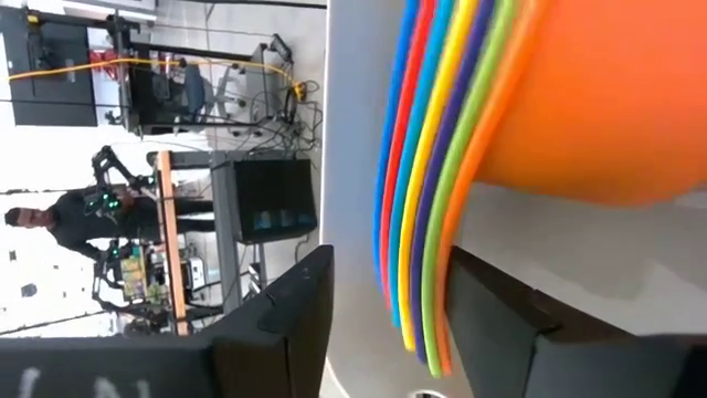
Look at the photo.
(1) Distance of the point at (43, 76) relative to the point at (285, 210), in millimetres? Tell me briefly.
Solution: The point at (285, 210) and the point at (43, 76) are 1547 millimetres apart.
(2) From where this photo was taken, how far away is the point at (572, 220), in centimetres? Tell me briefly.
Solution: From the viewpoint of this photo, the point at (572, 220) is 13.2 centimetres away.
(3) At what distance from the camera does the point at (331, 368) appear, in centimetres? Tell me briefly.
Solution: The point at (331, 368) has a depth from the camera of 15.2 centimetres.
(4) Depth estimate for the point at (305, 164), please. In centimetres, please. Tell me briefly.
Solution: From the viewpoint of this photo, the point at (305, 164) is 217.3 centimetres away.
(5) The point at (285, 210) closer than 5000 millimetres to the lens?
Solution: yes
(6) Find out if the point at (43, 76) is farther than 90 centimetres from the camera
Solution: yes
